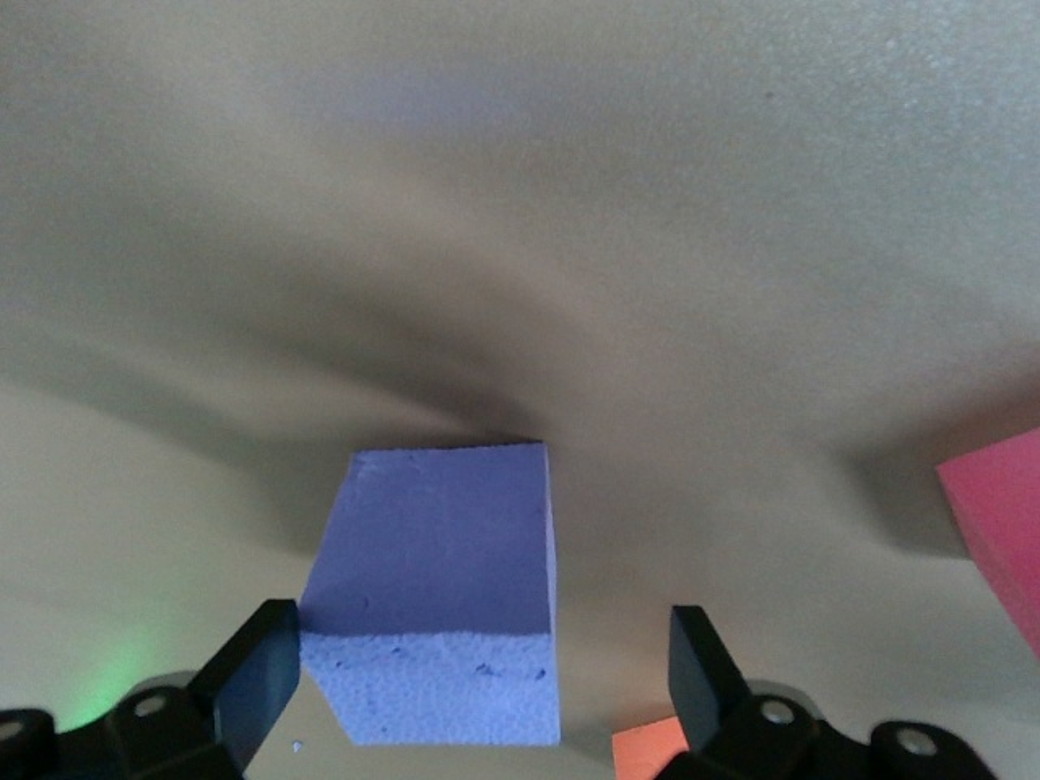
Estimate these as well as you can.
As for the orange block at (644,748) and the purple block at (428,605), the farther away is the orange block.
